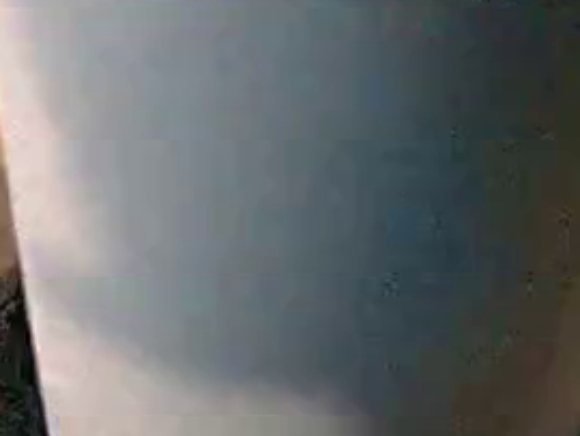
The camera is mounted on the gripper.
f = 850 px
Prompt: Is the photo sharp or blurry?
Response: It is very blurry, with little fine detail visible.

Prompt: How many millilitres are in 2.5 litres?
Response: 2500 millilitres

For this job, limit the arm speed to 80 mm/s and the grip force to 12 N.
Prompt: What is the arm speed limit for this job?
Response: The arm speed limit is 80 mm/s.

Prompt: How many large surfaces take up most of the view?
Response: One

Prompt: Depth reading at the spot near (353, 121), in centimeters? Digits only.
Response: 4.4

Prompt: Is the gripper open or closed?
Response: Can't tell, no gripper is visible

